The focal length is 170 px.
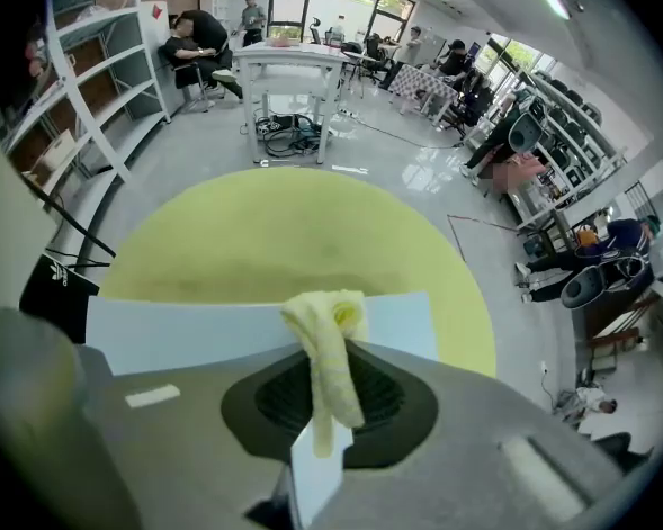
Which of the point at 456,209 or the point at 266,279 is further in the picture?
the point at 456,209

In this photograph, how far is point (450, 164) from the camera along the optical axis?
1.776 m

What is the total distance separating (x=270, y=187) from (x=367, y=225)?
5.68 inches

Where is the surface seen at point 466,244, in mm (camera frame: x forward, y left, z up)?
(1276, -1203, 169)

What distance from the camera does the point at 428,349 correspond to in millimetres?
129

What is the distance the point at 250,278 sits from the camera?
176 mm

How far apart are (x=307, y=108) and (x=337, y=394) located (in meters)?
2.565

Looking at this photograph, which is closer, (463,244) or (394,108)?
(463,244)

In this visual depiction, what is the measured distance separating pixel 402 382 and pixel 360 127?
2.282 m

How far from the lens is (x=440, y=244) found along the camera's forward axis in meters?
0.240

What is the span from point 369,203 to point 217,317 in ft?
0.756

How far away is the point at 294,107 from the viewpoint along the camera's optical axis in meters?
1.609

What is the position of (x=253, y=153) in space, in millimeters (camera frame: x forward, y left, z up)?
(1061, 581, 822)

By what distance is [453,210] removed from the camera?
139.8 centimetres

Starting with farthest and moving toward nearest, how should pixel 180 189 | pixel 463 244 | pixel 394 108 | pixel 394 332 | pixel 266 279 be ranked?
pixel 394 108, pixel 463 244, pixel 180 189, pixel 266 279, pixel 394 332

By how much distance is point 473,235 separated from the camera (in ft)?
4.413

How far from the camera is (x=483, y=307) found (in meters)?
0.221

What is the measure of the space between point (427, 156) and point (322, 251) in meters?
2.293

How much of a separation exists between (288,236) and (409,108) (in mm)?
3857

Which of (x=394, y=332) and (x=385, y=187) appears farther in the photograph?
(x=385, y=187)

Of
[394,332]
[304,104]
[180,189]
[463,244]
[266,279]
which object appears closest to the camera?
[394,332]

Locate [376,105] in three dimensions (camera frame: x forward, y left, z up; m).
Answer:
(2.049, -0.721, 2.558)

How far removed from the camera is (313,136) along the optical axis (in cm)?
125.5
